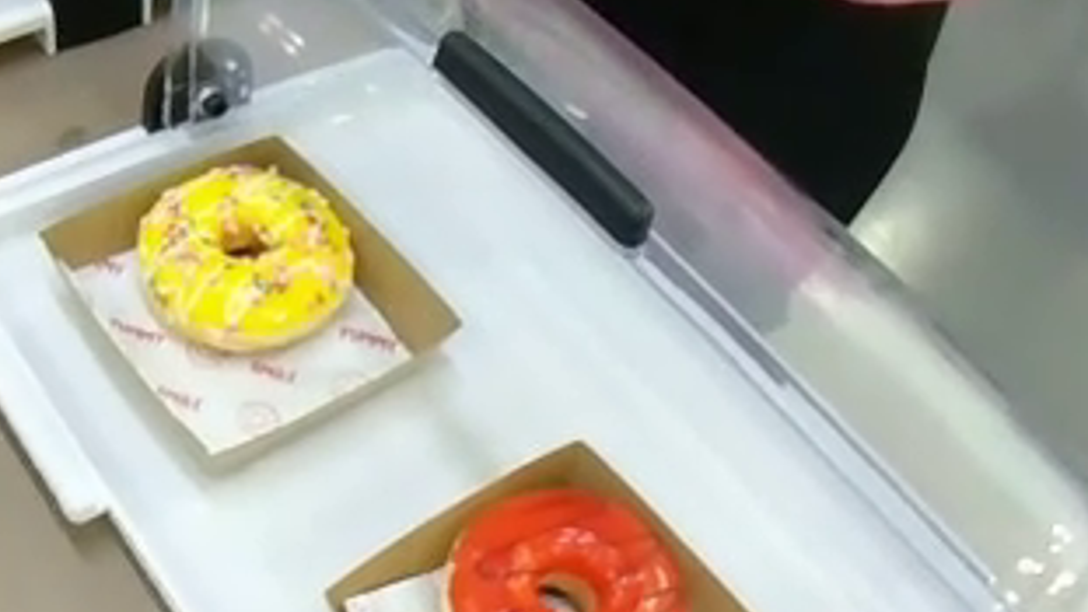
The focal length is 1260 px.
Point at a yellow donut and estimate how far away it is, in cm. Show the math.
Pixel: (246, 253)
Edges: (141, 258), (351, 258)
Span in pixels = 351 - 141 = 210 px
True span ≈ 9.1 cm
Distance = focal length × true span / span in pixels = 1260 × 9.1 / 210 = 54.6 cm
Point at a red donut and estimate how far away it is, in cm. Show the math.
Pixel: (564, 599)
Edges: (446, 608), (687, 608)
Span in pixels = 687 - 446 = 241 px
True span ≈ 9.1 cm
Distance = focal length × true span / span in pixels = 1260 × 9.1 / 241 = 47.6 cm
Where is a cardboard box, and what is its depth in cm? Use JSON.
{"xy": [99, 232], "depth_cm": 55.6}
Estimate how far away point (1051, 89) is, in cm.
250.6
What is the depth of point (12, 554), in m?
0.476
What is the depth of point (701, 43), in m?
0.894
